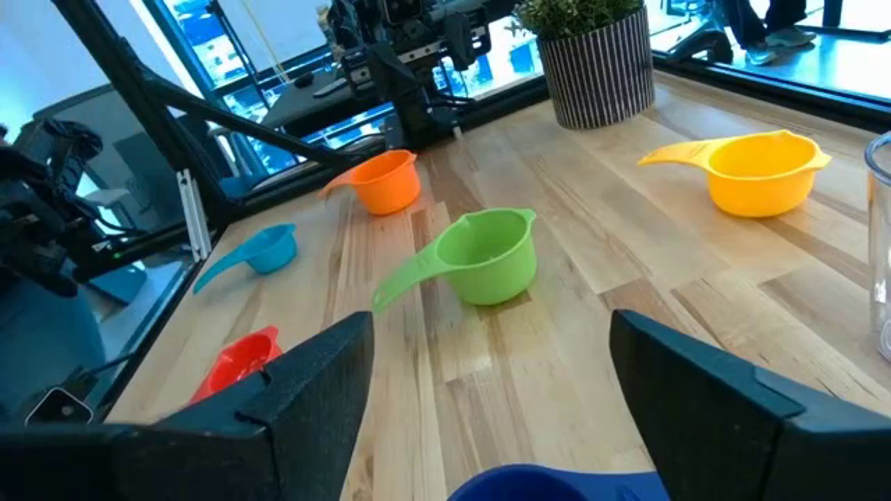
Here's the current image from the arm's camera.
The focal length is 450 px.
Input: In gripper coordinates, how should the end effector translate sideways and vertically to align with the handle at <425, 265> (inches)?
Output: In the end effector's frame, pointing the fingers straight at the handle at <425, 265> calls for a shift of 1 inch left and 3 inches down.
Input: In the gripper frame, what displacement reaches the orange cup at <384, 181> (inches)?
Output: You'd move 4 inches left, 2 inches down and 17 inches forward.
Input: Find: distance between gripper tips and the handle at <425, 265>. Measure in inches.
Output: About 10 inches straight-line.
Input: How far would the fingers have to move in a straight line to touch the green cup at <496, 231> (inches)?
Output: I'd put it at 11 inches.
